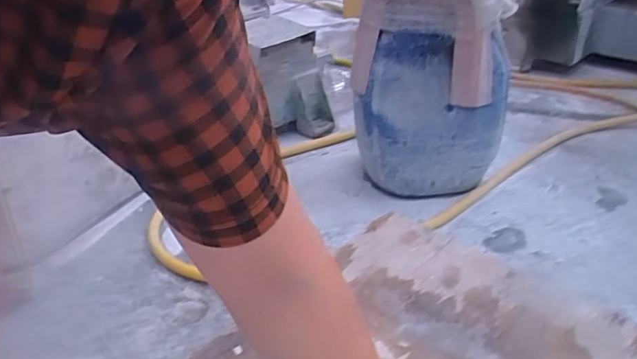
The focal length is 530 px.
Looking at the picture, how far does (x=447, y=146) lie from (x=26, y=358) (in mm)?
1097

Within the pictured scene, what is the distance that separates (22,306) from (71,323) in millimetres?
112

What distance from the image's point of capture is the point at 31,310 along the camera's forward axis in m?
1.160

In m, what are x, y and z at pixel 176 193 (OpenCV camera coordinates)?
(-0.068, 0.006, 0.252)

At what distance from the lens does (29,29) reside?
0.201 meters

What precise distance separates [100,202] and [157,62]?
4.575 ft

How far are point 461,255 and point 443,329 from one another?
21.6 cm

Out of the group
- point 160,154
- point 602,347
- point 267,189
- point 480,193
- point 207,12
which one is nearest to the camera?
point 207,12

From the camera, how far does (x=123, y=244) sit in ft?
4.939

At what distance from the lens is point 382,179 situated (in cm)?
158.0

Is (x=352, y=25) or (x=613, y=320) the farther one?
(x=352, y=25)

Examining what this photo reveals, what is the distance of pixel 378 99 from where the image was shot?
4.547 ft

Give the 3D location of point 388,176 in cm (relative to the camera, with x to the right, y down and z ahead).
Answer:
(20.7, -0.9, 155.4)

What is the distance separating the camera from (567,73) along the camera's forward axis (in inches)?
85.38

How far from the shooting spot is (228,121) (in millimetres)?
245

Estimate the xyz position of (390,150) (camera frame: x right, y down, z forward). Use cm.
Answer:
(19.3, -7.8, 140.7)

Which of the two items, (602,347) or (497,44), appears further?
(497,44)

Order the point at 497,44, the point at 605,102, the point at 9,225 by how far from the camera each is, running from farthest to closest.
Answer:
the point at 605,102
the point at 497,44
the point at 9,225

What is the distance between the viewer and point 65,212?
1.379 m

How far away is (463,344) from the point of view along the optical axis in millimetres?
786

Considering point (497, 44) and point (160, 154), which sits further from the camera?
point (497, 44)

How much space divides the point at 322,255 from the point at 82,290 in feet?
3.649

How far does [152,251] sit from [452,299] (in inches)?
33.01
